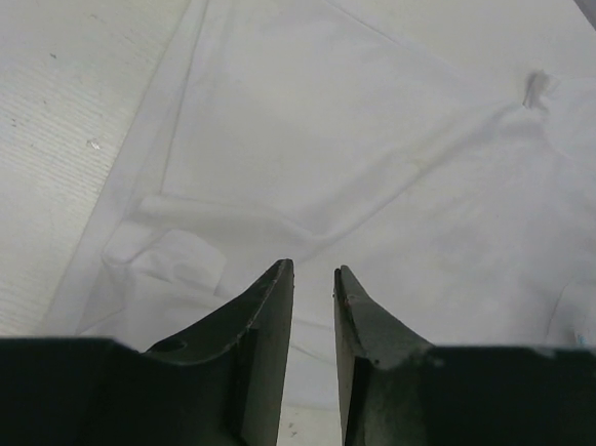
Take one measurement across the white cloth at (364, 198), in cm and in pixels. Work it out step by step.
Actual size ≈ 32.2 cm
Edge pixels: (295, 402), (416, 48)
Size in the image = sqrt((416 - 295)^2 + (402 - 48)^2) = 374 px
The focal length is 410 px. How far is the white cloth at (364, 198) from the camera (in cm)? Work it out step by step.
Distance = focal length * actual size / size in the image = 410 * 32.2 / 374 = 35.3 cm
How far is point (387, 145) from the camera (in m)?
0.352
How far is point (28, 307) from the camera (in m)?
0.234
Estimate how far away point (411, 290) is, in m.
0.366
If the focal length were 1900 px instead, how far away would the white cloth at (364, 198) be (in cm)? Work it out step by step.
Distance = focal length * actual size / size in the image = 1900 * 32.2 / 374 = 163.6 cm
